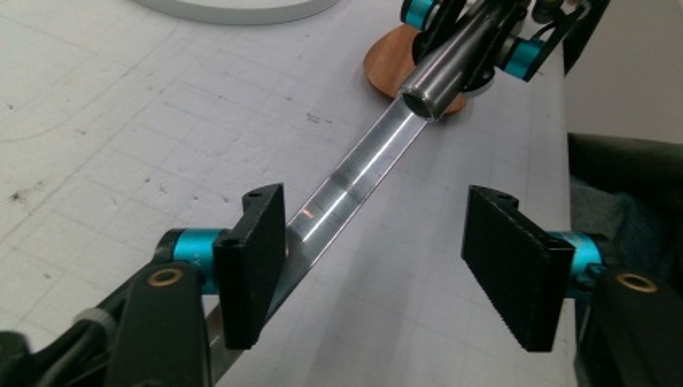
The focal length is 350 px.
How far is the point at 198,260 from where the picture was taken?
0.08 m

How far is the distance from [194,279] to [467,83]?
14.0 centimetres

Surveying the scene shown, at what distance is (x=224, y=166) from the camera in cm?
18.2

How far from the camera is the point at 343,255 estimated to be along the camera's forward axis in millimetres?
167

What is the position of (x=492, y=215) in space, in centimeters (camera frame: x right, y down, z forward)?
(3.9, 0.6, 8.9)

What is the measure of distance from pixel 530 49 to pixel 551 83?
163mm

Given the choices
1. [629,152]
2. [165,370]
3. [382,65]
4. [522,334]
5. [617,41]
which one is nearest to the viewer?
[165,370]

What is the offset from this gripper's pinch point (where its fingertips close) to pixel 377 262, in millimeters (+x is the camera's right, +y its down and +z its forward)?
(8, 26, 55)

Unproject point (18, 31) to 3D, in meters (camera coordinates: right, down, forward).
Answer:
(-0.193, -0.097, 0.208)

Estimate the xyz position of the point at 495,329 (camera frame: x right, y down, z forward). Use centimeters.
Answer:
(7.1, 6.3, 16.1)

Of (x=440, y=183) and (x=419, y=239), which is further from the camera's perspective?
(x=440, y=183)

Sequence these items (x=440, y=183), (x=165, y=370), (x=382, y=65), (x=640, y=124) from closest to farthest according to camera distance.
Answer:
(x=165, y=370) → (x=440, y=183) → (x=382, y=65) → (x=640, y=124)

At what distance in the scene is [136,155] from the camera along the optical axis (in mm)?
177

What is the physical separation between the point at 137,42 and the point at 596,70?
6.198 ft

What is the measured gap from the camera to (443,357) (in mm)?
150

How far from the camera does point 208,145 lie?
0.19m

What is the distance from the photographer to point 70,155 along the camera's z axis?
170mm

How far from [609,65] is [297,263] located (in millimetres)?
1921

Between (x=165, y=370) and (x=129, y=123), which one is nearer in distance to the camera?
(x=165, y=370)

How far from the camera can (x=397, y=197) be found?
7.54 inches

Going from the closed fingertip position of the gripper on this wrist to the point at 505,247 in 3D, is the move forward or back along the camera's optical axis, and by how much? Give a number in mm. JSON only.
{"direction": "back", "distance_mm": 30}

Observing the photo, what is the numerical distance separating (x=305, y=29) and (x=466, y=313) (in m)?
0.22

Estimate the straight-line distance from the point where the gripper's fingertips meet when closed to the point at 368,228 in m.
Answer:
0.07

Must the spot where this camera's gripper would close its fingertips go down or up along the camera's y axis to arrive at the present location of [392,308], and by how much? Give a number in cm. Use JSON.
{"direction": "down", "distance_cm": 4.4}

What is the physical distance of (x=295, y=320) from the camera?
147mm

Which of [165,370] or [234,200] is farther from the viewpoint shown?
[234,200]

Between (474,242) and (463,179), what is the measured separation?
0.12m
